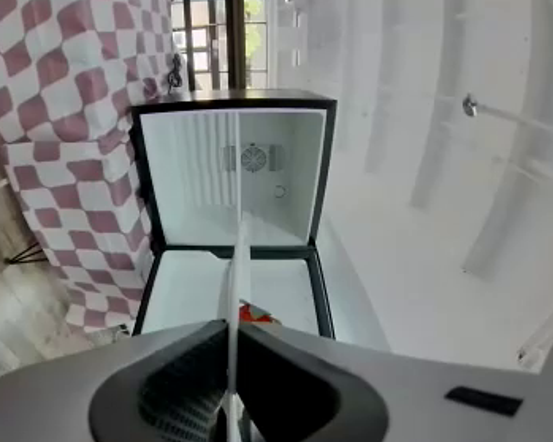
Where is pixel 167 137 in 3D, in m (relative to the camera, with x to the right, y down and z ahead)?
(-0.305, -0.240, 0.605)

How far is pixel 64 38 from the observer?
25.8cm

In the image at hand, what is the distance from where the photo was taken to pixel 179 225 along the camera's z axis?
0.711m

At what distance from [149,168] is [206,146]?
0.237m

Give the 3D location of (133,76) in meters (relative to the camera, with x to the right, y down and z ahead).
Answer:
(-0.342, -0.362, 0.464)

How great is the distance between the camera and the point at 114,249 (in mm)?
515

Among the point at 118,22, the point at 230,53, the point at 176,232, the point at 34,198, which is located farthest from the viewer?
the point at 230,53

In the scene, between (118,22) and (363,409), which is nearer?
(363,409)

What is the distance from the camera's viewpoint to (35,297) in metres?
0.778

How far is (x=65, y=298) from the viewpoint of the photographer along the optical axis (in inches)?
38.83

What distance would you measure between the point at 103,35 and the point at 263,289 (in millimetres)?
674

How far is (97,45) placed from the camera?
0.997 ft

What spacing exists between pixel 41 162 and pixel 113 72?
26.1 cm

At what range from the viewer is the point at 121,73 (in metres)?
0.405

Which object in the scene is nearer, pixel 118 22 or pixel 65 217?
pixel 118 22

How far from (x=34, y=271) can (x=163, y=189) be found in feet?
2.988

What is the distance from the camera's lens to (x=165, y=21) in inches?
24.64

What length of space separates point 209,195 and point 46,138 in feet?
1.734

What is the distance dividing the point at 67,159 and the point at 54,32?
0.858ft

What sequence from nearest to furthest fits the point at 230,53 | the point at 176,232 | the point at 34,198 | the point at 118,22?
the point at 118,22, the point at 34,198, the point at 176,232, the point at 230,53

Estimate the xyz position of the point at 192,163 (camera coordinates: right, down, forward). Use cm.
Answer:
(-27.1, -18.8, 73.1)

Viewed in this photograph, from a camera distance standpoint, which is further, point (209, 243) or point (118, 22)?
point (209, 243)

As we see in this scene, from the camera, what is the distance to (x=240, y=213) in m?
0.773
